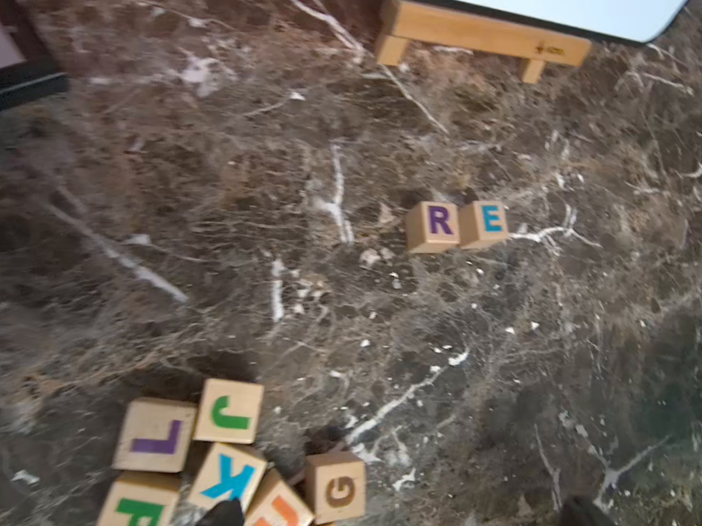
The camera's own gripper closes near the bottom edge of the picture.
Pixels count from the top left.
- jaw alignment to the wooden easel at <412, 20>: Right 1 cm and up 13 cm.
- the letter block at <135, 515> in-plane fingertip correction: Left 12 cm and down 8 cm.
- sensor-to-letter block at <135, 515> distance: 18 cm.
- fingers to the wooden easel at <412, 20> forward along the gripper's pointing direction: 26 cm.
